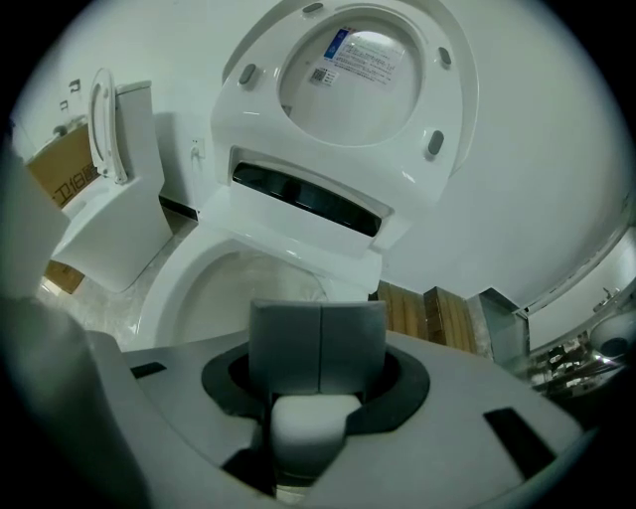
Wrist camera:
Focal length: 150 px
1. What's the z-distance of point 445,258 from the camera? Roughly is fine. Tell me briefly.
About 56 cm.
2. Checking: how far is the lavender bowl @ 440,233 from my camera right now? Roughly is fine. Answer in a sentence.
I don't see any lavender bowl in this image.
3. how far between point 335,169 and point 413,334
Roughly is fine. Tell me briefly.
81 cm
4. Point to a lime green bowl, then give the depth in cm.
I can't spot any lime green bowl.
